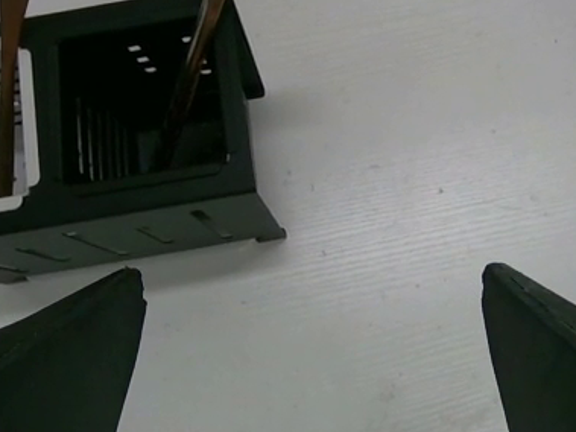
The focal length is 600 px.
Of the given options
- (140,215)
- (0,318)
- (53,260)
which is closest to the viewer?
(140,215)

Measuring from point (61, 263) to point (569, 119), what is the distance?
0.337 metres

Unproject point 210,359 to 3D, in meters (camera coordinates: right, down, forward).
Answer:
(-0.048, 0.090, 0.385)

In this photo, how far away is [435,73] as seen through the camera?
1.333ft

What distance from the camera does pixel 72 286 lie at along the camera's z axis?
403 mm

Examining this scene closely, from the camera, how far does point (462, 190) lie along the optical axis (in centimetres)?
38.8

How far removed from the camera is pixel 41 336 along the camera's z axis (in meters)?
0.103

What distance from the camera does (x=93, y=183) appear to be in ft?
0.902

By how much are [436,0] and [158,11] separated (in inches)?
8.55

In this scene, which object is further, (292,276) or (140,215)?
(292,276)

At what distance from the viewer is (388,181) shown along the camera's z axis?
395mm

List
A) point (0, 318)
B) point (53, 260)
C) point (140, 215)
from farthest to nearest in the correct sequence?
point (0, 318), point (53, 260), point (140, 215)

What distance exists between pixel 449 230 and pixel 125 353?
0.283m

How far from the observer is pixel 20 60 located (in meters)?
0.291

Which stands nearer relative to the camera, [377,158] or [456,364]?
[456,364]

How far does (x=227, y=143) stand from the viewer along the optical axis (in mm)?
272

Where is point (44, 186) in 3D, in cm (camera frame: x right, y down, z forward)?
(-10.9, -1.4, 27.8)

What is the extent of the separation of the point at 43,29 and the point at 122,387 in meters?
0.217

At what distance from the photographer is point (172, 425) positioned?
37.9 centimetres

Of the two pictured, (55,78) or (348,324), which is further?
(348,324)

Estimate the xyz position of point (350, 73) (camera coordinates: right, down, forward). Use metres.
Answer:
(0.044, -0.099, 0.413)

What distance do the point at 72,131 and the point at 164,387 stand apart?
0.574 feet

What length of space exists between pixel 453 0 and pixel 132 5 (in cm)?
23.4
